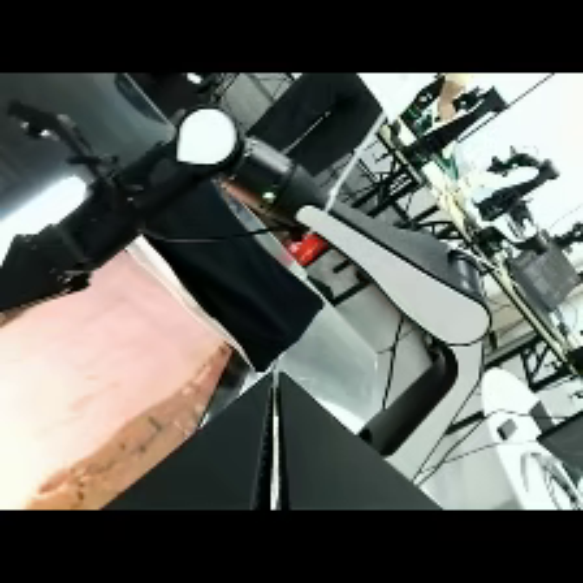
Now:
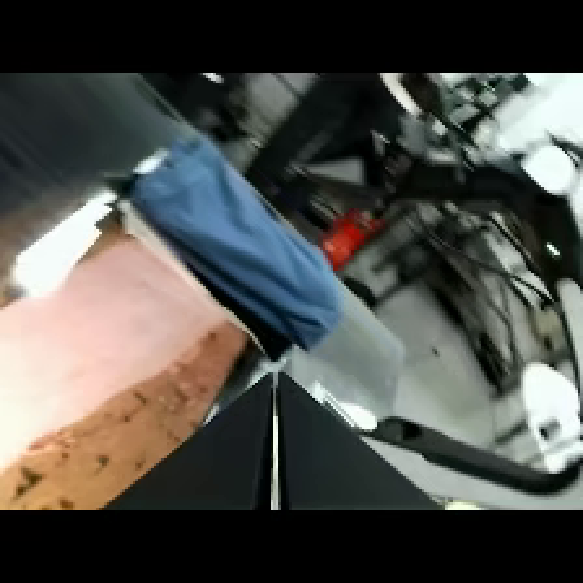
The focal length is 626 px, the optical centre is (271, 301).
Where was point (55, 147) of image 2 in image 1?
[41, 153]
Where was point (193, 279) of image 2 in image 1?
[183, 296]
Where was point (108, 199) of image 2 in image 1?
hidden
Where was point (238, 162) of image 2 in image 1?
hidden
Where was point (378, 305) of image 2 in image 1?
[339, 305]
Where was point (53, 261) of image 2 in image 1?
hidden
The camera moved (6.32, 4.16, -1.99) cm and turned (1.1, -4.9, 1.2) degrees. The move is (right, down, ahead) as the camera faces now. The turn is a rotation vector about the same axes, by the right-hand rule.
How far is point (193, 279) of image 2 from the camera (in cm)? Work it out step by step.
Same point in image 1: (183, 296)
Lens distortion: small
With the camera's turn undone = (183, 296) rotated by (-1.1, 4.9, -1.2) degrees = (237, 309)
Shift in x = 237 - 193 = 44 px
Pixels from centre = 237 - 271 = -34 px
Depth = (focal length × move right - pixels from centre × move ahead) / shift = (626 × 6.32 - (-34) × (-1.99)) / 44 = (3956.32 - 67.66) / 44 = 3888.66 / 44 = 88.4 cm
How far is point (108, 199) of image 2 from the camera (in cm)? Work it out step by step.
Same point in image 1: hidden, so can't triangulate
Depth by eye ≈ 87.9 cm
